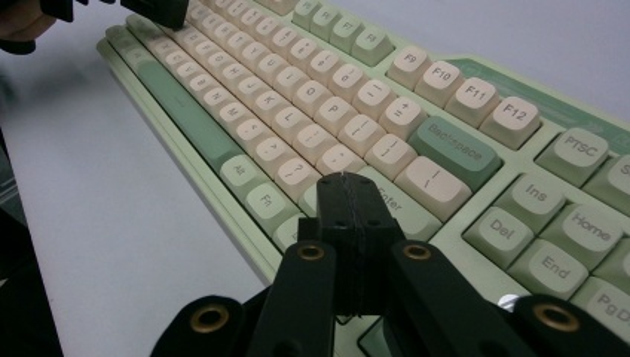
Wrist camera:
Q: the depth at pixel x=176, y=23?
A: 22.2 centimetres
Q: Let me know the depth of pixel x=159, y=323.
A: 15.2 centimetres
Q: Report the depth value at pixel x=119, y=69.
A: 23.4 centimetres
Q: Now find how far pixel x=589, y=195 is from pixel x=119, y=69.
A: 28.5 centimetres
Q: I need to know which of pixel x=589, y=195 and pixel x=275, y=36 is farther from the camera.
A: Pixel x=275, y=36
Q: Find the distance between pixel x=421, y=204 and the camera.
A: 13.4 centimetres
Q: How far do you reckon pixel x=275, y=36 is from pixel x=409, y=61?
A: 8.7 centimetres
